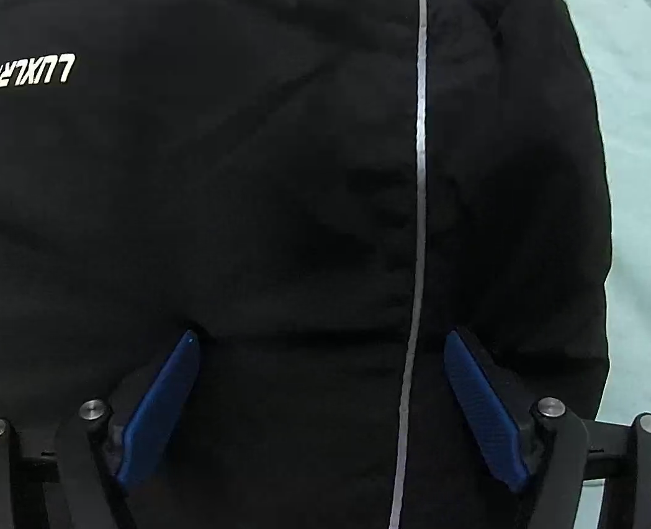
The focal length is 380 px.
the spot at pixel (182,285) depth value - 11cm
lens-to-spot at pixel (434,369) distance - 11cm
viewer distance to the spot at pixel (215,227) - 11cm
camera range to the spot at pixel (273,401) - 11cm
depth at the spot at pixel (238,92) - 11cm
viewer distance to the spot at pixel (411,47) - 12cm
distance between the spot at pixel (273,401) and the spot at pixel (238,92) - 10cm
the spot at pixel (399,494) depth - 10cm
